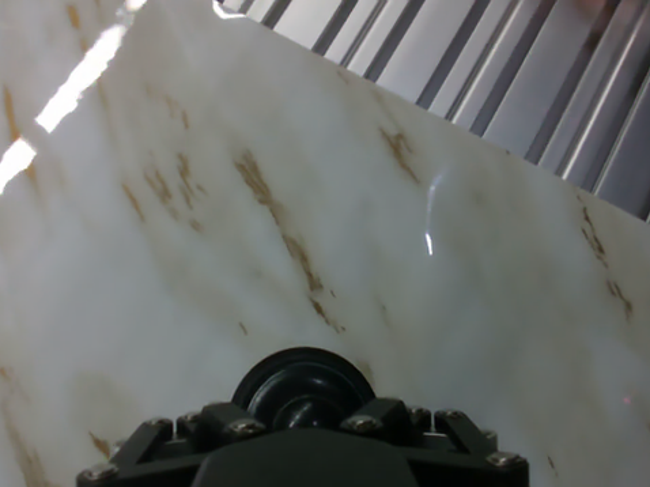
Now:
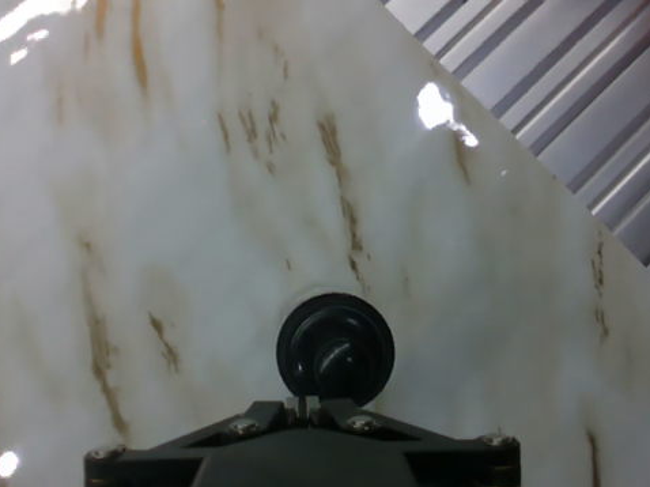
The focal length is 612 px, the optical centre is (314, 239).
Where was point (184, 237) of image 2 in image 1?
[113, 331]
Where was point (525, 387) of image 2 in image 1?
[560, 394]
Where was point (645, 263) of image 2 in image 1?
[642, 216]
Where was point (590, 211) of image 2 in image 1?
[560, 177]
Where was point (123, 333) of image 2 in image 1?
[63, 468]
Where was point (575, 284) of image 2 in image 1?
[574, 260]
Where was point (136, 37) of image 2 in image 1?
[14, 129]
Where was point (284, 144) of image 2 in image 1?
[204, 197]
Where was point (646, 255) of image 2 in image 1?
[640, 207]
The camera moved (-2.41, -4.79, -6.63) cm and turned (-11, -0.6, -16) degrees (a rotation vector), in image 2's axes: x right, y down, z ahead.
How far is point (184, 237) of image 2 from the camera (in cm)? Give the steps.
Same point in image 1: (113, 331)
Lens distortion: small
Without the rotation = (113, 331) rotated by (11, 0.6, 16) degrees = (119, 157)
Shift in y = 157 - 237 = -80 px
Pixels from centre = 157 - 239 = -82 px
Depth = (focal length * move down - pixels from centre * move ahead) / shift = (612 * (-4.79) - (-82) * (-6.63)) / (-80) = (-2931.48 - 543.66) / (-80) = -3475.14 / (-80) = 43.4 cm
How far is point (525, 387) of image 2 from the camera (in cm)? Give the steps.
Same point in image 1: (560, 394)
Lens distortion: small
Without the rotation = (560, 394) rotated by (11, 0.6, 16) degrees = (523, 335)
Shift in y = 335 - 387 = -52 px
Pixels from centre = 335 - 239 = 96 px
Depth = (focal length * move down - pixels from centre * move ahead) / shift = (612 * (-4.79) - 96 * (-6.63)) / (-52) = (-2931.48 - (-636.48)) / (-52) = -2295 / (-52) = 44.1 cm
